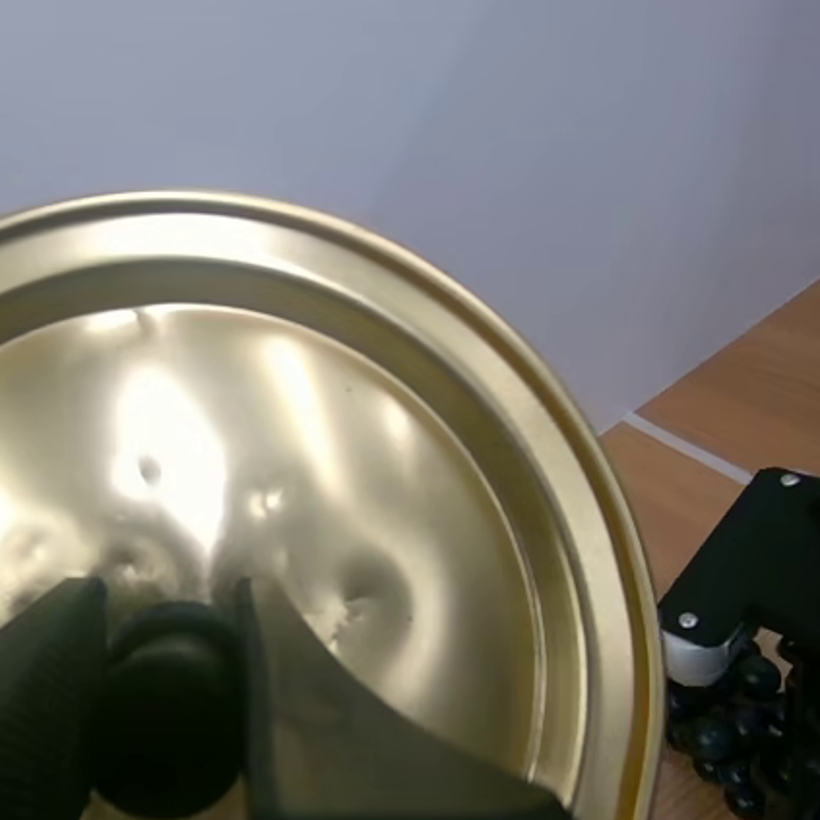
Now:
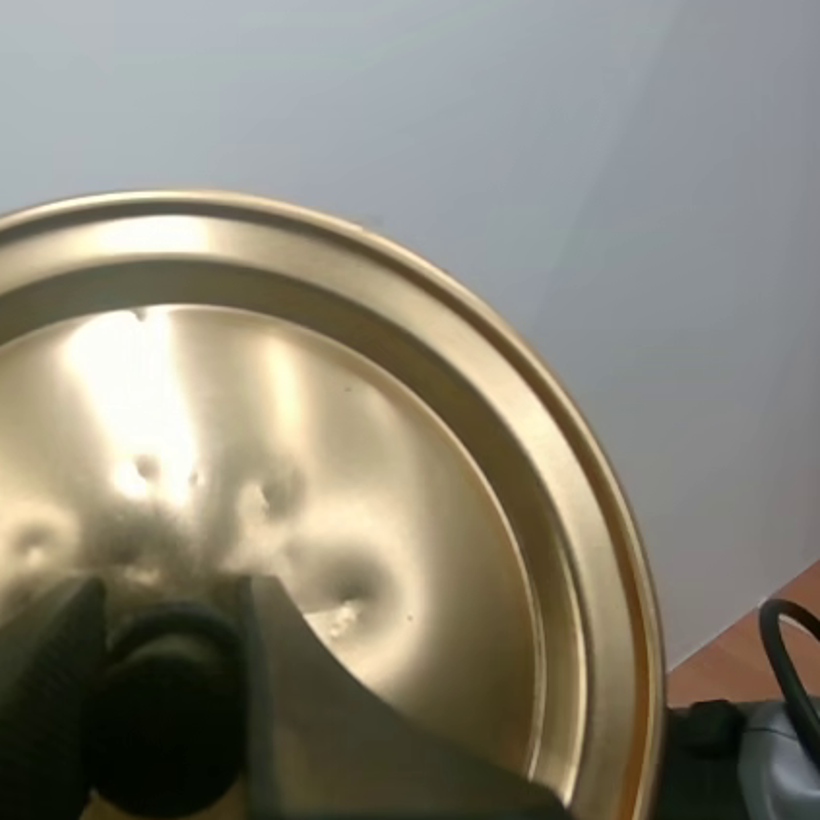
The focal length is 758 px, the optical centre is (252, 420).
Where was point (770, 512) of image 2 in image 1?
[651, 326]
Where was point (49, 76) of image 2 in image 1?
out of view
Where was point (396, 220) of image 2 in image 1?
out of view
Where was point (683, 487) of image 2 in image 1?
[575, 292]
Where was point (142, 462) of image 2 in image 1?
moved
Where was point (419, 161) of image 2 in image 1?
out of view
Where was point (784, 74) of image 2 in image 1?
out of view
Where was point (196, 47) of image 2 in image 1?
out of view
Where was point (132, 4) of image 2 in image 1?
out of view
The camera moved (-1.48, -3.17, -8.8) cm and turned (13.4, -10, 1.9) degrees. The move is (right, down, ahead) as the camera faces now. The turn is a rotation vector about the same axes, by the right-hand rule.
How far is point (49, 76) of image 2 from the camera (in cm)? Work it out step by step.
In image 1: out of view, so can't triangulate
Estimated depth ≈ 38.8 cm
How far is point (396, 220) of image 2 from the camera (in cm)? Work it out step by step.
In image 1: out of view, so can't triangulate
Estimated depth ≈ 46.7 cm
